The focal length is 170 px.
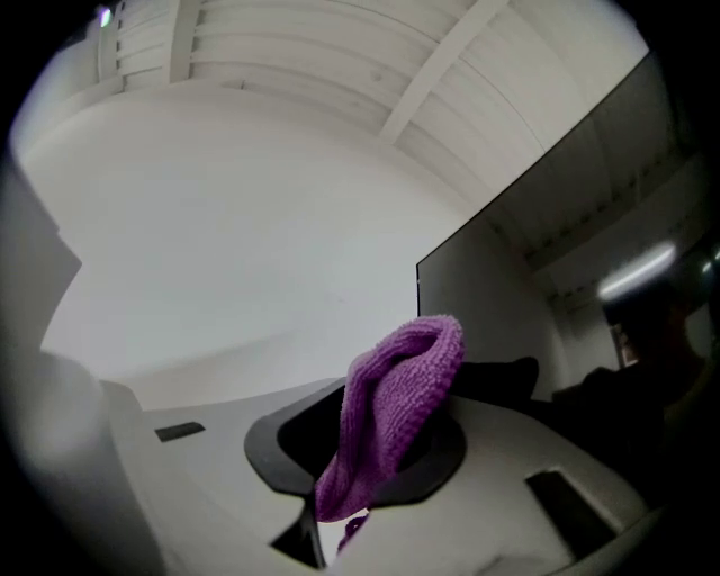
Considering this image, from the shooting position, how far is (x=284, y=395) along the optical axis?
0.139 meters

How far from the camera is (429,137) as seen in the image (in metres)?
0.834

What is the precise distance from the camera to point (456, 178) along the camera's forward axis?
0.994 m

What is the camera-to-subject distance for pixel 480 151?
801mm

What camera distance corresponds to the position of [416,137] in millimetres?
852

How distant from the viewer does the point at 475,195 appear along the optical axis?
1044 millimetres

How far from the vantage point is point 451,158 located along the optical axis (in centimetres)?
89.7
